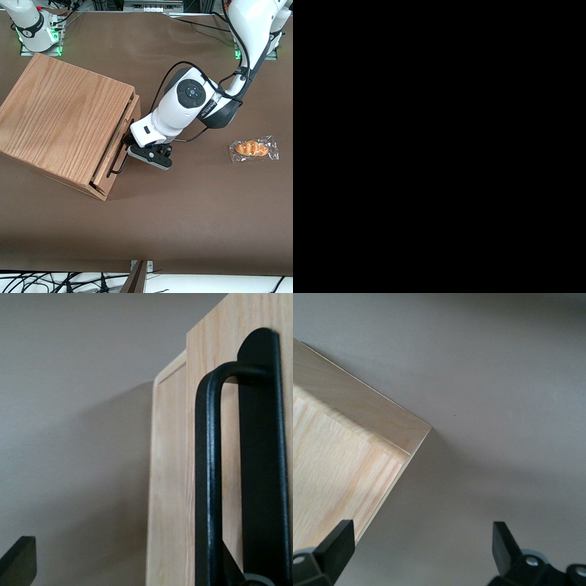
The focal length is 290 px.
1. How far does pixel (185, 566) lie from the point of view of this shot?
It's 22.6 cm away.
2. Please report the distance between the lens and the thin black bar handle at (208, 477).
Maybe 11.7 cm.
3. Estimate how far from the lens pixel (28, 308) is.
35.7 cm, roughly.
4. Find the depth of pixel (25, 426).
34.2 cm from the camera.
